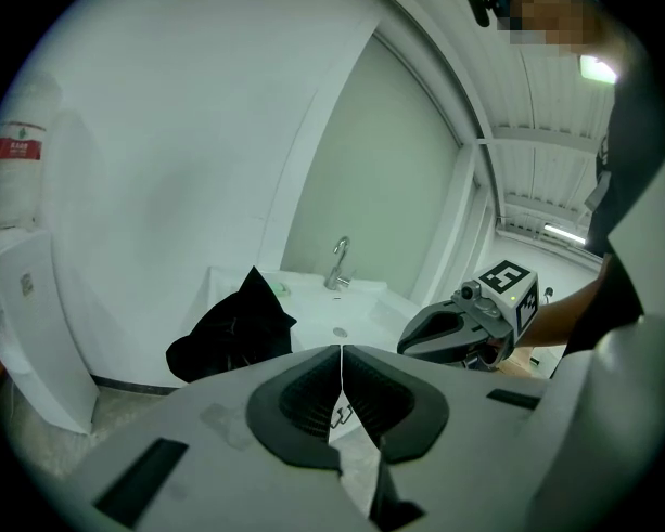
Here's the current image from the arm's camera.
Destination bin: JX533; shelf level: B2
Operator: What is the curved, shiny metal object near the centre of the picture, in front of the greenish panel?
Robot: Faucet
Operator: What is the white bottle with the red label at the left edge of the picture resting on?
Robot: It is resting on a white cabinet-like stand.
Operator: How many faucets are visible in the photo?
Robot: There is one faucet visible.
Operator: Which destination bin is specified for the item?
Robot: The specified destination bin is JX533.
Operator: Please report the distance between the lens and the dark bag at (231, 333). Give it in mm.
Robot: The depth is 225 mm.
Operator: What's the range from the camera to the spot at pixel (199, 180) in mm?
Robot: 407 mm, roughly.
Operator: In this picture, how far from the camera is the spot at pixel (454, 280) in mm?
Robot: That's 2093 mm.
Operator: Which of the spot at pixel (303, 313) and the spot at pixel (449, 310) is the camera farther from?
Robot: The spot at pixel (303, 313) is further.
